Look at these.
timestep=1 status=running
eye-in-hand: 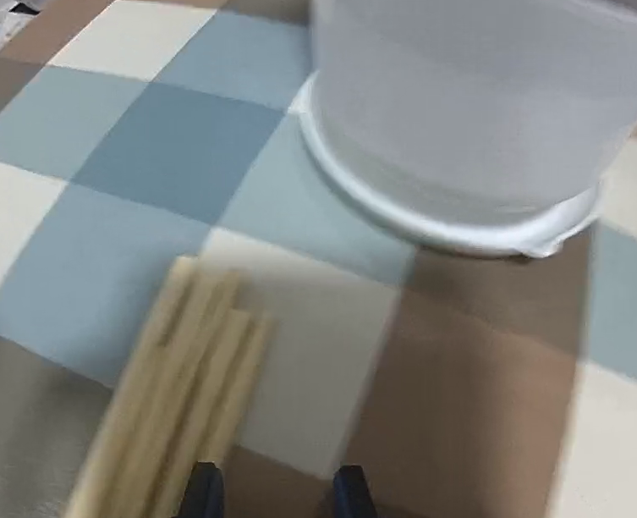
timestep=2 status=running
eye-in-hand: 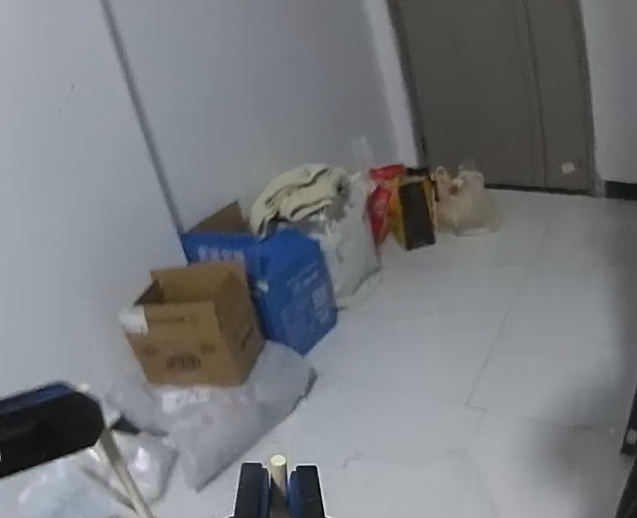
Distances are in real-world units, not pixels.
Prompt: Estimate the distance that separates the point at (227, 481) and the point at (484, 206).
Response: 138.6 centimetres

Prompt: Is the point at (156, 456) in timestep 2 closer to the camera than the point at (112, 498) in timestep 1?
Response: no

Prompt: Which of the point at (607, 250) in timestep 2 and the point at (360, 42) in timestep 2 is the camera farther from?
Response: the point at (360, 42) in timestep 2

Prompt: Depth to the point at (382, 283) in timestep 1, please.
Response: 16.2 centimetres

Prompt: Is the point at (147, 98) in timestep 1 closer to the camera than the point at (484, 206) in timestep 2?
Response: yes

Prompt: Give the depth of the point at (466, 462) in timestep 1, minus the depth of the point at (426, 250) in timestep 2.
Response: -170.3 centimetres

